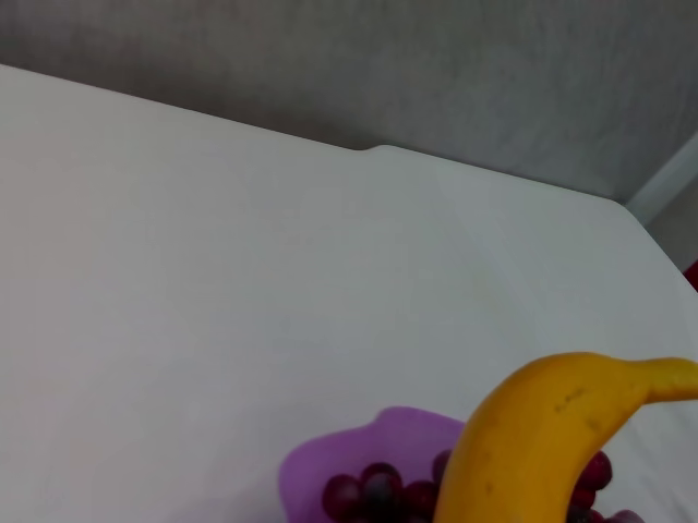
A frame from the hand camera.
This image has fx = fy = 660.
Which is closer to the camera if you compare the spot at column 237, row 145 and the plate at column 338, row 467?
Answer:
the plate at column 338, row 467
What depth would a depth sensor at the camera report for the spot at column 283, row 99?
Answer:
approximately 55.8 cm
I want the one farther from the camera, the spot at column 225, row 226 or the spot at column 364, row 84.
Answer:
the spot at column 364, row 84
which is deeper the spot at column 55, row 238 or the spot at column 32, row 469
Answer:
the spot at column 55, row 238
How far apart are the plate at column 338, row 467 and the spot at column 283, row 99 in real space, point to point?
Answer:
approximately 32.8 cm
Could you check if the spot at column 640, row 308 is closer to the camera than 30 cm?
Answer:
no
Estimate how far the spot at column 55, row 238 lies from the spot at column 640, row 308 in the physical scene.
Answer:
approximately 54.1 cm
